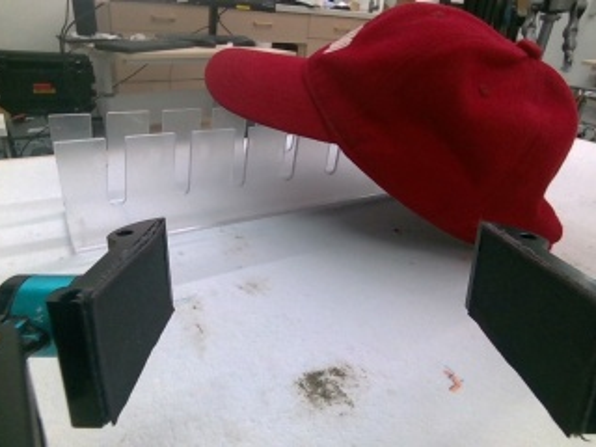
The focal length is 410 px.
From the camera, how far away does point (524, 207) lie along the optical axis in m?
0.247

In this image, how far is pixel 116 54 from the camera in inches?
50.49

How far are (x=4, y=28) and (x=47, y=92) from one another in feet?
1.993

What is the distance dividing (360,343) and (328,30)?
8.844ft

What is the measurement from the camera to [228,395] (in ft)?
0.516

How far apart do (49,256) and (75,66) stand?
240.5 centimetres

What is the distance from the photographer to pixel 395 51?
8.87 inches

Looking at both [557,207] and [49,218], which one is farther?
[557,207]

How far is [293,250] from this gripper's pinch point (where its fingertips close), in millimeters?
148

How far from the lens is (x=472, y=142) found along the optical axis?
0.757 ft

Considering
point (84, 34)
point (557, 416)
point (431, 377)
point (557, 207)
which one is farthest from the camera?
point (84, 34)

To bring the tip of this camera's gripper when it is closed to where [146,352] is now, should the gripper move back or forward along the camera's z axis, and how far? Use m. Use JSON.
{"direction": "back", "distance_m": 0.028}

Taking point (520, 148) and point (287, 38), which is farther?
point (287, 38)

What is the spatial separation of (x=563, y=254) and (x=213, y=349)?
0.251 metres

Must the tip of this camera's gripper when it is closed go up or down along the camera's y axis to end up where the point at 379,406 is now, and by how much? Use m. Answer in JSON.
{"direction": "down", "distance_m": 0.064}

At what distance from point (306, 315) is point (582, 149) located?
0.546m

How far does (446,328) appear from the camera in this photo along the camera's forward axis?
0.206 meters

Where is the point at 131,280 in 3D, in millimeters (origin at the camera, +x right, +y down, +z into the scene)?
(-33, 11, 78)

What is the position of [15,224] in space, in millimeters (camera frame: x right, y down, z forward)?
(-187, 1, 257)

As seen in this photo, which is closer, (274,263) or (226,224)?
(274,263)

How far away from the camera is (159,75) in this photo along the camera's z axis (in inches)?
82.76

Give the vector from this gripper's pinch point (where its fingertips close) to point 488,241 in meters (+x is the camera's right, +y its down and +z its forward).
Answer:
(0.040, -0.003, -0.018)

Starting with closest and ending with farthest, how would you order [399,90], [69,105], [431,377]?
1. [431,377]
2. [399,90]
3. [69,105]

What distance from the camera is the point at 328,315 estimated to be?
0.678 ft

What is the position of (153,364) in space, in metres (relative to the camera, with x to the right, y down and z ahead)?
(-0.061, 0.059, 0.167)

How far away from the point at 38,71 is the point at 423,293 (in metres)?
2.642

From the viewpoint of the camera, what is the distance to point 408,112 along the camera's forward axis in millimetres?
231
